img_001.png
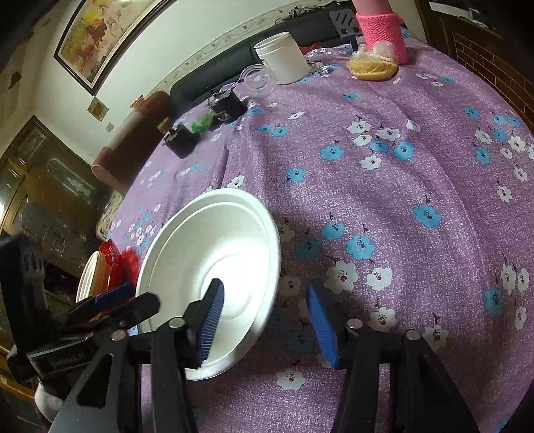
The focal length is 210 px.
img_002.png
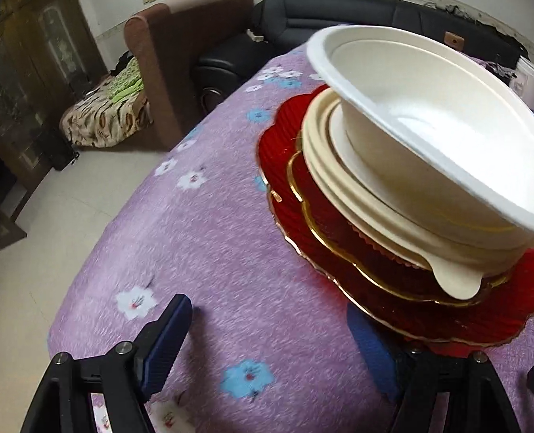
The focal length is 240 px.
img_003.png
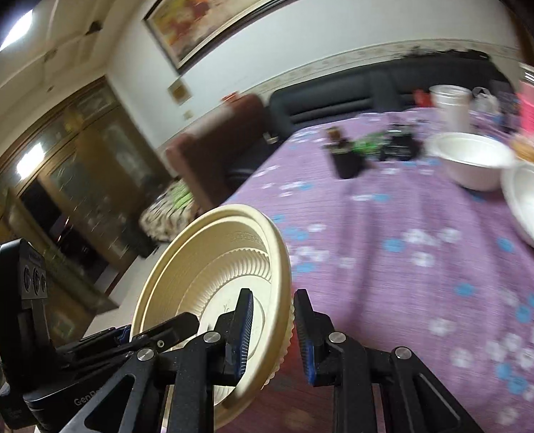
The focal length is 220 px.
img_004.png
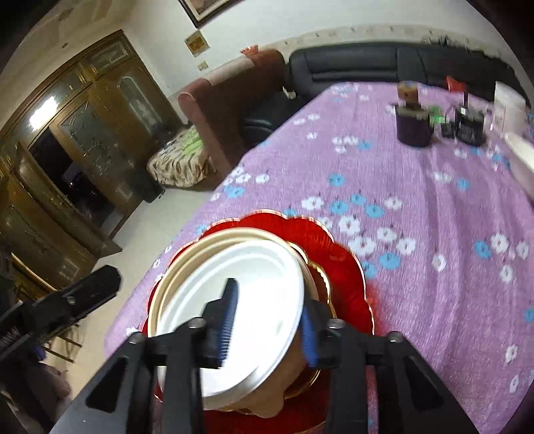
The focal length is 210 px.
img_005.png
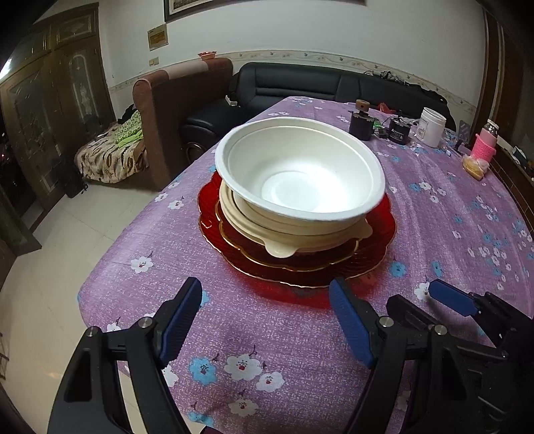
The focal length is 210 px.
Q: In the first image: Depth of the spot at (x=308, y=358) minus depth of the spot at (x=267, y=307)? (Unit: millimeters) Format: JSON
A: {"result_mm": 23}
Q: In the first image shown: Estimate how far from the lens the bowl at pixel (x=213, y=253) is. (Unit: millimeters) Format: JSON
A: {"result_mm": 189}
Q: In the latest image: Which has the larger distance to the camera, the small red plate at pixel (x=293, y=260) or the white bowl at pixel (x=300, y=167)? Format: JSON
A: {"result": "white bowl"}
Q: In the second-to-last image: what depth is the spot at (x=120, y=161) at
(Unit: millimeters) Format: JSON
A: {"result_mm": 2216}
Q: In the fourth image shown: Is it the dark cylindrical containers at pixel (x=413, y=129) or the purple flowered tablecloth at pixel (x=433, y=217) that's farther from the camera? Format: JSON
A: {"result": "dark cylindrical containers"}
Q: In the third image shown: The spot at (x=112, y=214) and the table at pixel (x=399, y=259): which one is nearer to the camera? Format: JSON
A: {"result": "table at pixel (x=399, y=259)"}
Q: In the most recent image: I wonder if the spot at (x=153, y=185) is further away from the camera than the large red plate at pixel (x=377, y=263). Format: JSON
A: {"result": true}
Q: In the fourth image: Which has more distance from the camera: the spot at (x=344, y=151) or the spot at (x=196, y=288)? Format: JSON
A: {"result": "spot at (x=344, y=151)"}
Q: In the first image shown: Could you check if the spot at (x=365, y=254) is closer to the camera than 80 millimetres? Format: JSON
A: {"result": false}
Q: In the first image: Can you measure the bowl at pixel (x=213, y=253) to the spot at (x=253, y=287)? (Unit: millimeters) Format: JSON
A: {"result_mm": 56}
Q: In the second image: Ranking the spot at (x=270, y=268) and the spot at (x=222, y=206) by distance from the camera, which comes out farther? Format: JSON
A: {"result": "spot at (x=222, y=206)"}
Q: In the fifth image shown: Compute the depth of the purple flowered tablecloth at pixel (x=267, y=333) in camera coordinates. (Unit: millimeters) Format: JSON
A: {"result_mm": 147}
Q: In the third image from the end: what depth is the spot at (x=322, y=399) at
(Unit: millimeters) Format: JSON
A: {"result_mm": 137}
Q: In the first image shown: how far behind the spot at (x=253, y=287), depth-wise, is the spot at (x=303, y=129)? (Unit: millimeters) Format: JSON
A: {"result_mm": 81}
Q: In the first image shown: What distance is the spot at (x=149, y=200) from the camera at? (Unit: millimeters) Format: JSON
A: {"result_mm": 392}
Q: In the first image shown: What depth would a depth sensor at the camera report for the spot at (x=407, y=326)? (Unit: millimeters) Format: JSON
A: {"result_mm": 96}
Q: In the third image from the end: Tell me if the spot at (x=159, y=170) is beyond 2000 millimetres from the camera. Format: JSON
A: {"result": true}
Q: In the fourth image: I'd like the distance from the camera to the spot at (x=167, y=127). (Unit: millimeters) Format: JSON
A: {"result_mm": 2610}
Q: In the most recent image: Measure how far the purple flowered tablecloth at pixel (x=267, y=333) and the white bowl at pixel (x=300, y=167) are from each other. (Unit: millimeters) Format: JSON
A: {"result_mm": 172}
